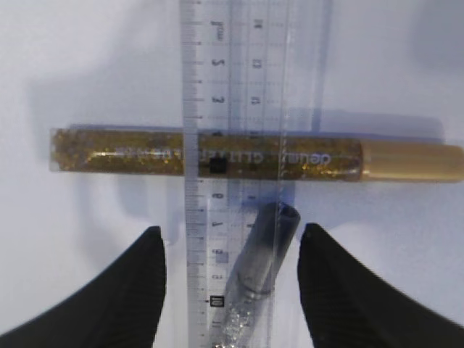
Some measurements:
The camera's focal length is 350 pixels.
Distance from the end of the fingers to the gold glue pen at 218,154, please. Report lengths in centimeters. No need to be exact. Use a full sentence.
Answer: The gap between the jaw tips and the gold glue pen at 218,154 is about 3 centimeters.
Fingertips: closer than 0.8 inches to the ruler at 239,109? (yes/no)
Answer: no
